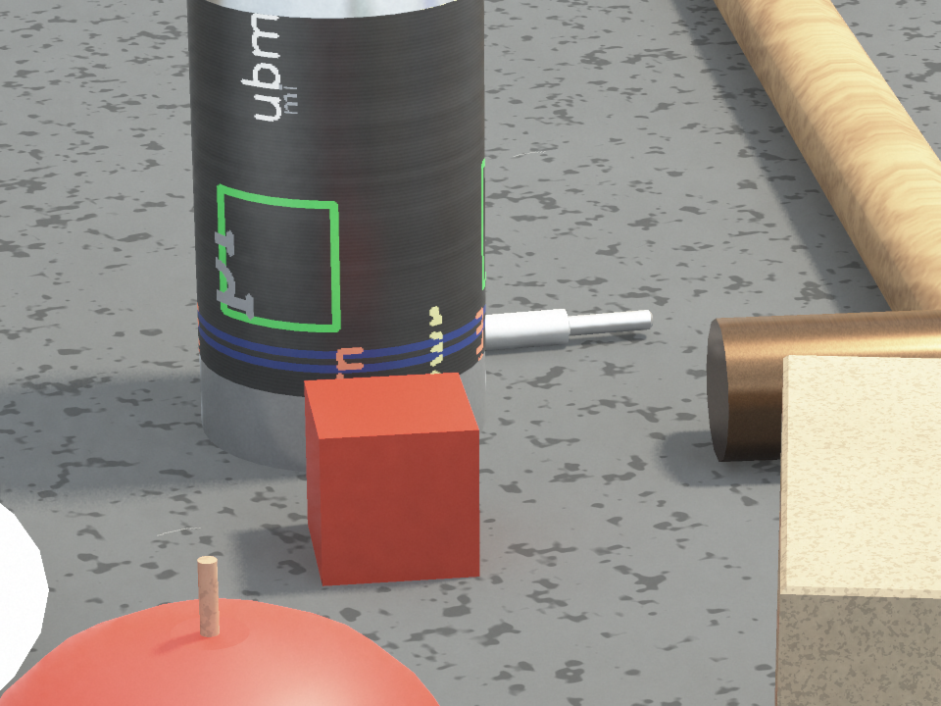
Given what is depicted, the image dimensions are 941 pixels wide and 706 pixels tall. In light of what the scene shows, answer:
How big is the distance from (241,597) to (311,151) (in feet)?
0.276

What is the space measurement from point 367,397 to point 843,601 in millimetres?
191

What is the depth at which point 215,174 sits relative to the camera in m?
0.686

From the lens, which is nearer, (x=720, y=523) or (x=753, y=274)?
(x=720, y=523)

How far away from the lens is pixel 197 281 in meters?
0.706

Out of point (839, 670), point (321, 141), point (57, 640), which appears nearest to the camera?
point (839, 670)

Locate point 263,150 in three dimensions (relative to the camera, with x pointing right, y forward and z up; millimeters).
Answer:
(-37, 676, 36)

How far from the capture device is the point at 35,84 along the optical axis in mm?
930

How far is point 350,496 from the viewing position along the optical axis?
0.643 meters

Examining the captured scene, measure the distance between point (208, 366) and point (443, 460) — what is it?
78 millimetres

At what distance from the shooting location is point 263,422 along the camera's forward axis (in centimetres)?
69.6

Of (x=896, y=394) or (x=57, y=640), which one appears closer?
(x=896, y=394)

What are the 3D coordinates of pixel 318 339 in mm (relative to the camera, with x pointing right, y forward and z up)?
(-28, 686, 2)

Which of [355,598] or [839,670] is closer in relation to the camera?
[839,670]

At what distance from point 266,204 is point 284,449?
1.88 inches

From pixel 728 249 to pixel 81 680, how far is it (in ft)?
1.183

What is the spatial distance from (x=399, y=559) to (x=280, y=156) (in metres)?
0.079

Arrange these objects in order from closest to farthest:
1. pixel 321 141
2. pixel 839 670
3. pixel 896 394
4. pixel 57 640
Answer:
pixel 839 670 < pixel 896 394 < pixel 57 640 < pixel 321 141

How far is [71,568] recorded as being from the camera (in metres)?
0.656

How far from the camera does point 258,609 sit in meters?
0.487

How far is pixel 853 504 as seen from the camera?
0.504m

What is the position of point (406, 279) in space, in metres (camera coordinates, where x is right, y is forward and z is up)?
(-0.012, 0.685, 0.013)

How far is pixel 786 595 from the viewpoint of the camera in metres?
0.479
